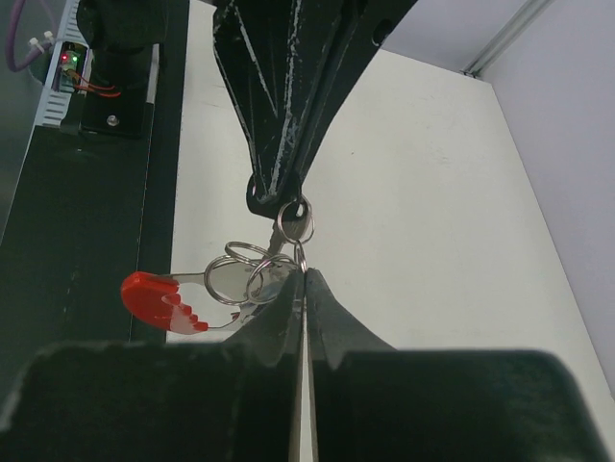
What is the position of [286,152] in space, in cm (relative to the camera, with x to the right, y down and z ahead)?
(-0.9, -3.5, 15.6)

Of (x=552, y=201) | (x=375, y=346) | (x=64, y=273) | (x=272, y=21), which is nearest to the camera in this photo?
(x=375, y=346)

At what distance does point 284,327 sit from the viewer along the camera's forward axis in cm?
9.0

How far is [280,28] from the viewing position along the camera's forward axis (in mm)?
149

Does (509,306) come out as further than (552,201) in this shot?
No

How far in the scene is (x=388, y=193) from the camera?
2.032ft

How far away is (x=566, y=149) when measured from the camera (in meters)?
0.724

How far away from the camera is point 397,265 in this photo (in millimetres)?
562

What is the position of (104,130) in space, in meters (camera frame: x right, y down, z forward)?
(-0.258, -0.133, 0.469)

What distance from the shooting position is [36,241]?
1.285 ft

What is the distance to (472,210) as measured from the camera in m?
0.681

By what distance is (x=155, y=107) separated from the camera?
1.726ft

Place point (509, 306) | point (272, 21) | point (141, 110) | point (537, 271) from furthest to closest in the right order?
1. point (537, 271)
2. point (509, 306)
3. point (141, 110)
4. point (272, 21)

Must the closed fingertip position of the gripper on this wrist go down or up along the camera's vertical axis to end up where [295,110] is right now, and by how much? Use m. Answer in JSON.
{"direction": "up", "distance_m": 0.067}

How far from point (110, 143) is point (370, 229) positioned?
374mm

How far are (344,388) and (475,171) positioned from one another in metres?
0.777

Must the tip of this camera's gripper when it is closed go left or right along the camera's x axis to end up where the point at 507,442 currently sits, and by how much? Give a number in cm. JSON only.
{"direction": "right", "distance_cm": 1.7}

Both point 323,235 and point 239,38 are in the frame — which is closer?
point 239,38

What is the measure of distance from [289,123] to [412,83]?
73.4 cm

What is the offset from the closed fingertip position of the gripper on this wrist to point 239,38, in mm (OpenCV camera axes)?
(-30, -106, 18)

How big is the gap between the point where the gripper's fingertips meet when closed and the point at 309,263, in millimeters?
358

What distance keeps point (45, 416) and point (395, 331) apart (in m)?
0.513

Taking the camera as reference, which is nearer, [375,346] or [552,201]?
[375,346]

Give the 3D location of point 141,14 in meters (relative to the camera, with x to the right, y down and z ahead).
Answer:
(-0.184, -0.243, 0.409)

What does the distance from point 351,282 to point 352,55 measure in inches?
15.74

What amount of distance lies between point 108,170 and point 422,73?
26.54 inches

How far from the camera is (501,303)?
0.606 meters
